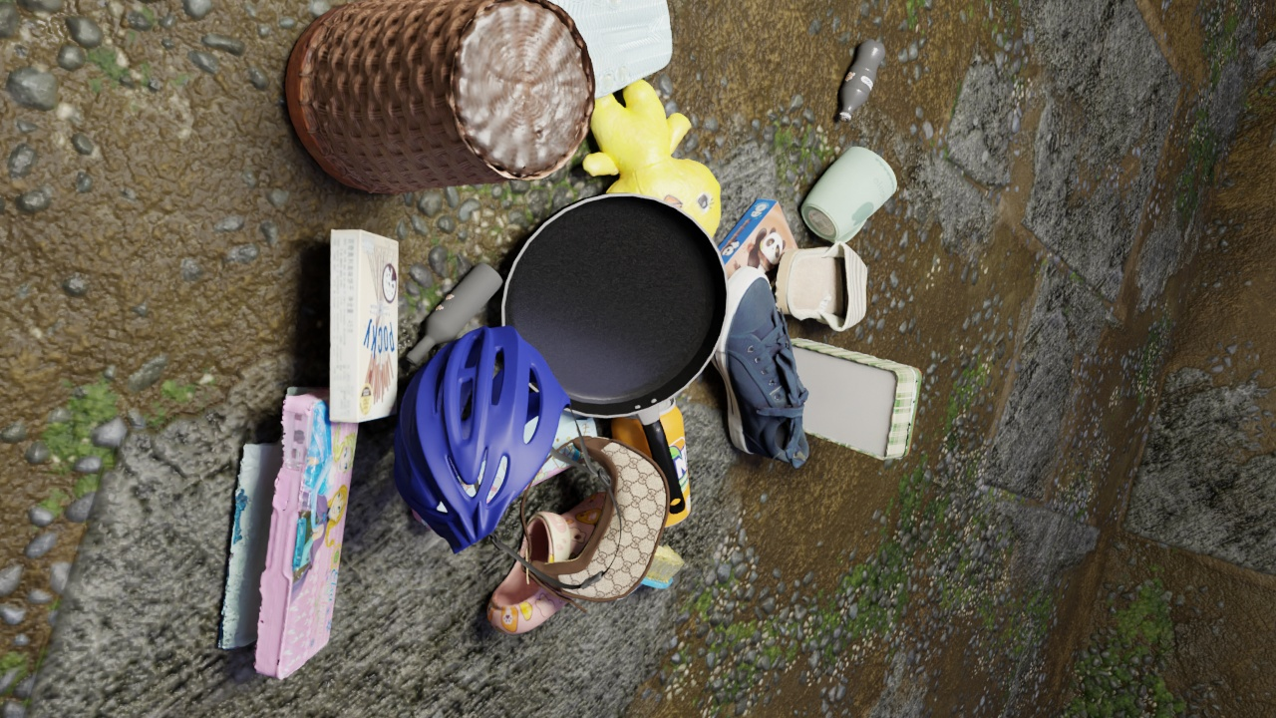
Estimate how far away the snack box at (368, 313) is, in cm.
73.9
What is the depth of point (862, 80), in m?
1.162
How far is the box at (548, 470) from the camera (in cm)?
90.6
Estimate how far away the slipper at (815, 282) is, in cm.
117.5
